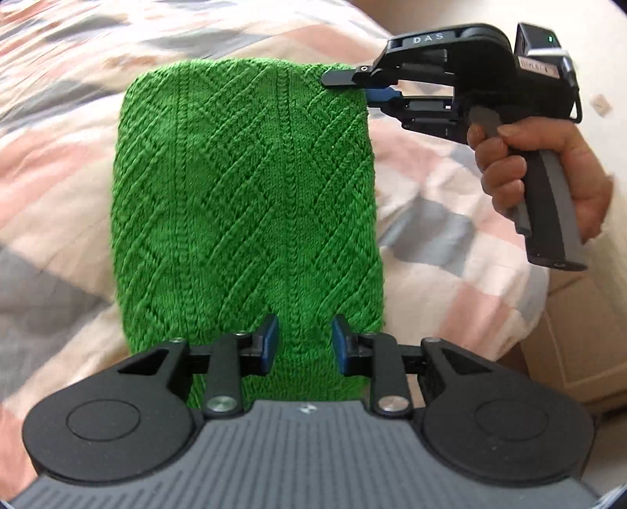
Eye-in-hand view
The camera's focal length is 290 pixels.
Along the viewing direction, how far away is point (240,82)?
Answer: 18.6 centimetres
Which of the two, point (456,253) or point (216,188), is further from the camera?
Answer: point (456,253)
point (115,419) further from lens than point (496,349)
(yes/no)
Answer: no
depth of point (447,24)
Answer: 125.0 centimetres
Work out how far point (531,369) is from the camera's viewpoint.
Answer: 113.0 centimetres
